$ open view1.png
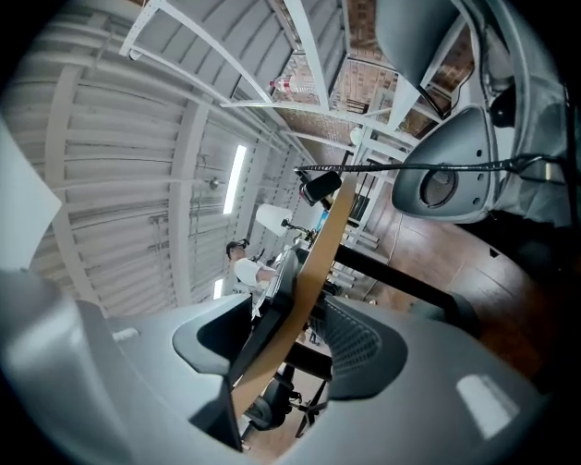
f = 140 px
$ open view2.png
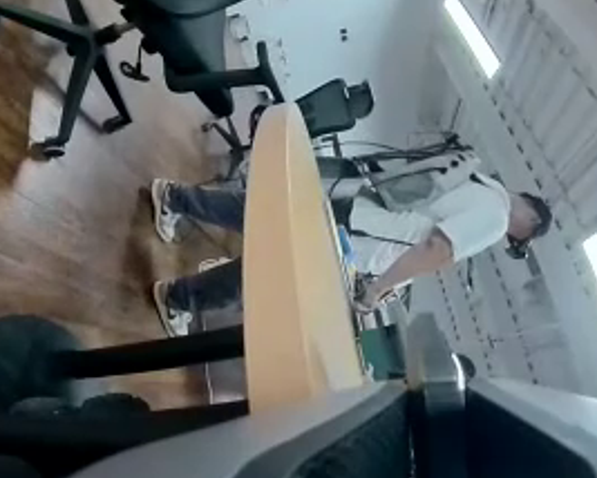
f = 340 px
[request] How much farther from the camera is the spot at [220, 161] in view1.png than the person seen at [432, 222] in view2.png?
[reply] 1.34 meters
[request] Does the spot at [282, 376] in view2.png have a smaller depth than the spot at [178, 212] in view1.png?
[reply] yes
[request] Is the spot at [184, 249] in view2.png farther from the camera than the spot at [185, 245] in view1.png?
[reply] no
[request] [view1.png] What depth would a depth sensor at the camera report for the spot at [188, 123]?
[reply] 1.34 meters
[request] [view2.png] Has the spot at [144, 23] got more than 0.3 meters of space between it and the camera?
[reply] yes
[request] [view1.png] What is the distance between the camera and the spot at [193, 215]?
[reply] 2.42 meters
